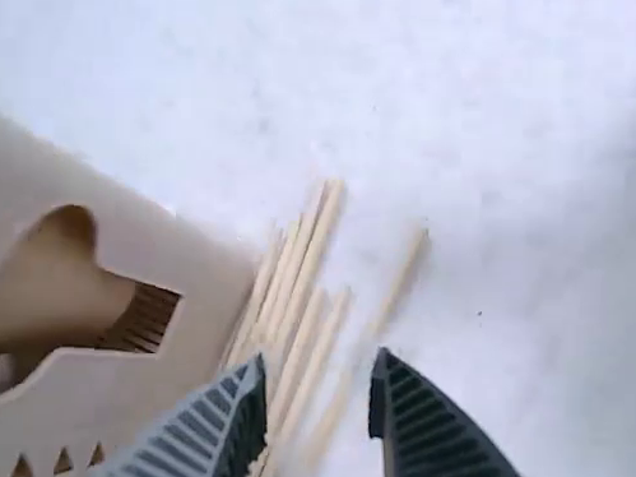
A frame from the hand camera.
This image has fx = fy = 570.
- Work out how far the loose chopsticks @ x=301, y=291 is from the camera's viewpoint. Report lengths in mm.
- about 252 millimetres
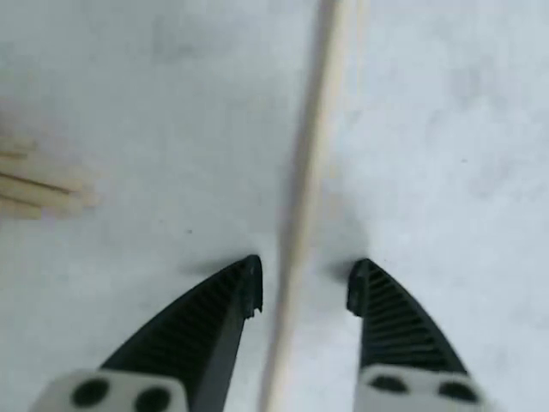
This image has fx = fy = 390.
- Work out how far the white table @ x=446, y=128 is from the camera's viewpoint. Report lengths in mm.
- about 124 millimetres
